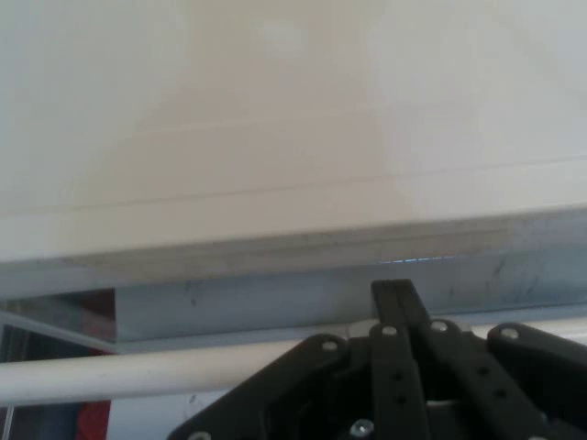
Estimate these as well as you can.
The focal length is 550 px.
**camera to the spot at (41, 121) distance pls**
0.256m

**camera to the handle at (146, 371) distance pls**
0.226m

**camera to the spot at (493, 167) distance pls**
0.233m

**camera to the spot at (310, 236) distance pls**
0.234m

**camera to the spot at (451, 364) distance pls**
0.116m

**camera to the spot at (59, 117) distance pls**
0.256m

